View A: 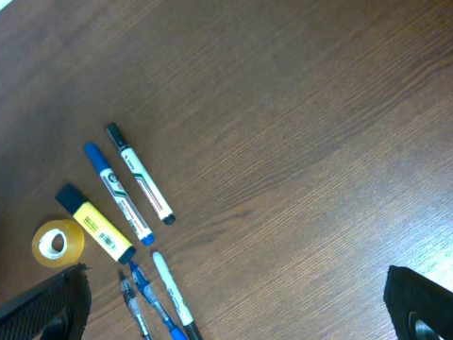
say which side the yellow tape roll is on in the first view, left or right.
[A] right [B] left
B
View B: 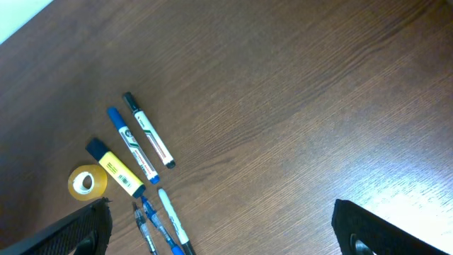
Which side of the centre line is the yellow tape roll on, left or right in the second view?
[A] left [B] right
A
